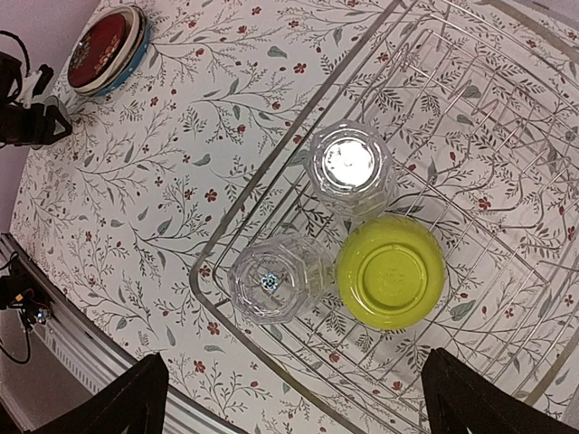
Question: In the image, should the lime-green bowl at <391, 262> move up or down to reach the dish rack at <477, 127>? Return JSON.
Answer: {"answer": "up"}

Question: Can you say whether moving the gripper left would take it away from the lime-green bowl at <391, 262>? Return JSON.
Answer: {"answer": true}

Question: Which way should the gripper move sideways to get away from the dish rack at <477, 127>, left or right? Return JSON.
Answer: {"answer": "left"}

